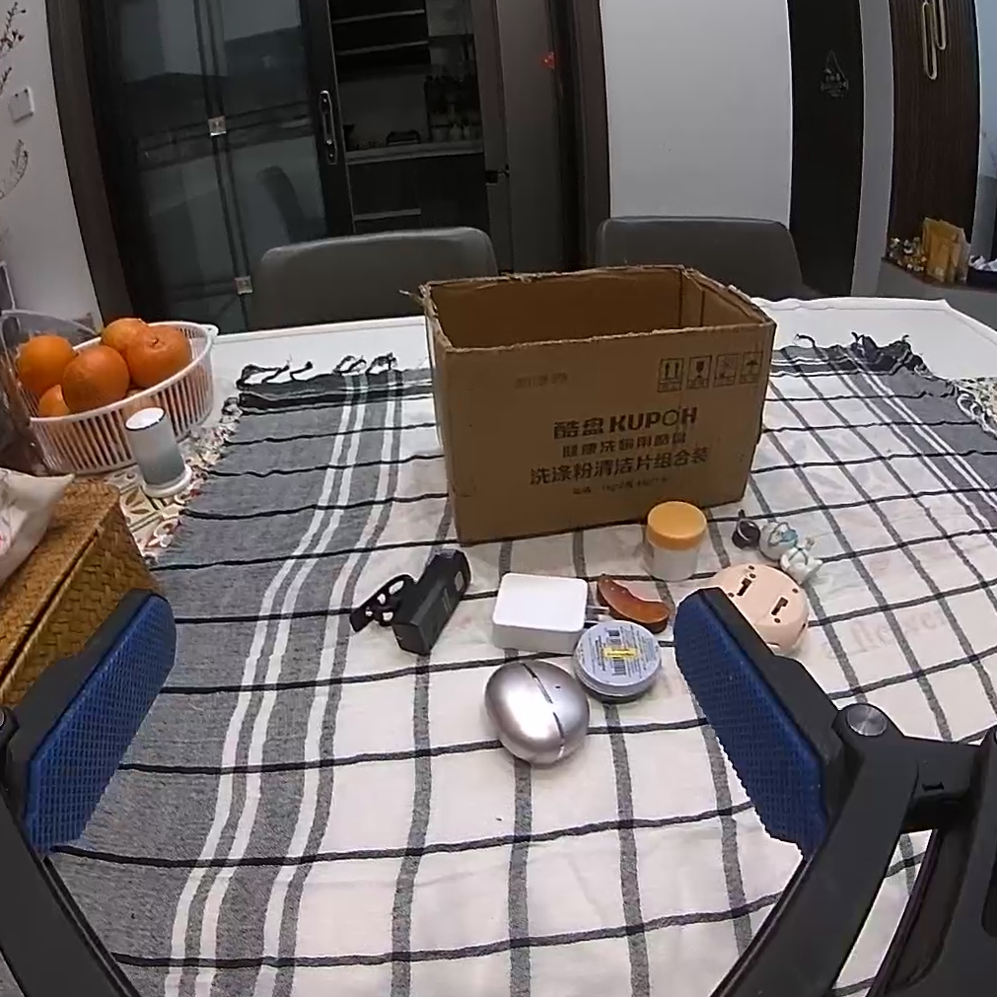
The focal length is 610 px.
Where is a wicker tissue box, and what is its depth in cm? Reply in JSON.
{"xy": [24, 617], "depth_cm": 25.9}
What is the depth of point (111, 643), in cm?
8.9
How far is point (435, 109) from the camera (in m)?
3.451
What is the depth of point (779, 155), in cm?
143.0
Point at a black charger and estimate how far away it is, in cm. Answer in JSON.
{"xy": [432, 600], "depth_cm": 35.0}
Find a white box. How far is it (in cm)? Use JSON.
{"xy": [540, 611], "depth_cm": 33.9}
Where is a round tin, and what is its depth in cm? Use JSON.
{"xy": [621, 661], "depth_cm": 30.3}
